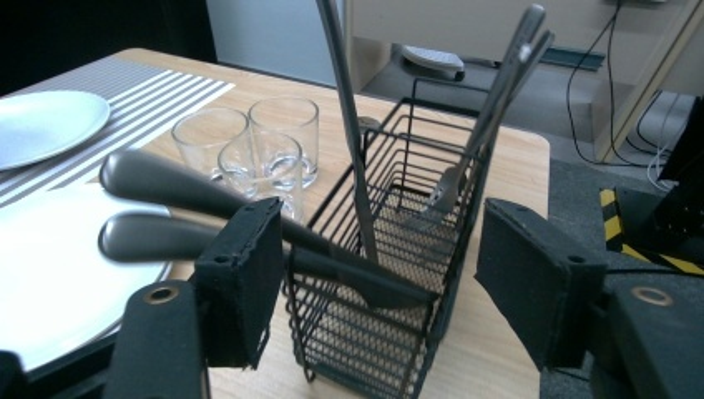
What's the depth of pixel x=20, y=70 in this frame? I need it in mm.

Roughly 1342 mm.

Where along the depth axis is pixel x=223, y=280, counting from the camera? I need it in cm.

Estimated at 6.7 cm.

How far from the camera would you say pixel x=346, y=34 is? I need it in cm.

I'd say 159.4 cm.

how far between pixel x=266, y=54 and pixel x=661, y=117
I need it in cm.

About 192.8 cm.

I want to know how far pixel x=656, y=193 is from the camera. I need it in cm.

Approximately 132.5 cm.

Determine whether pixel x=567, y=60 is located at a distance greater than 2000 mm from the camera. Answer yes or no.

no

